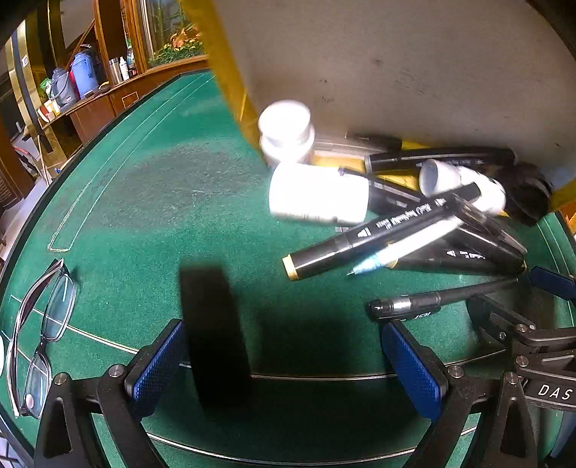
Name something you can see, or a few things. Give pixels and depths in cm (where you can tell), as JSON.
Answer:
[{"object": "green table", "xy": [144, 188], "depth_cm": 18.6}, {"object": "white pen", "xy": [403, 249], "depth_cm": 11.8}, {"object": "black roll", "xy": [216, 340], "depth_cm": 10.7}, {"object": "tipped yellow-edged box", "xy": [384, 59]}, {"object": "black pen", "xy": [422, 303], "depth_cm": 11.0}]

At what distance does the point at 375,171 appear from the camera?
166mm

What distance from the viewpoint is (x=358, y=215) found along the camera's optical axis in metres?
0.141

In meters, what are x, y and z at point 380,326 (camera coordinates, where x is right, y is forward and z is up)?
(0.050, 0.111, -0.049)

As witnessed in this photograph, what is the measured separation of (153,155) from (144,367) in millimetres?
232

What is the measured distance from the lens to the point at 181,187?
0.183m

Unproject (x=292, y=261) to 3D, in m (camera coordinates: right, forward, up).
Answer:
(0.002, 0.123, -0.015)

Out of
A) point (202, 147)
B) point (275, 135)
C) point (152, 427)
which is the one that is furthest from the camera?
point (202, 147)

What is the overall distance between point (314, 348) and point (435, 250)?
93 millimetres

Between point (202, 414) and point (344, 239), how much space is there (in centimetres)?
11.6

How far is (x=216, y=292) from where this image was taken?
0.407 feet

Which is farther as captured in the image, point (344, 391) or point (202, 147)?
point (202, 147)

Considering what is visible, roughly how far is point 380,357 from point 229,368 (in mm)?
77

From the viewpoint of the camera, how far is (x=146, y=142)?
24.7 cm

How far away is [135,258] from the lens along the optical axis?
138mm

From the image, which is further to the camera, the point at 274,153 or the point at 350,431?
the point at 274,153

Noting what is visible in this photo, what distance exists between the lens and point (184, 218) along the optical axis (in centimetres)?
15.9

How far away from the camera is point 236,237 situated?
0.488ft
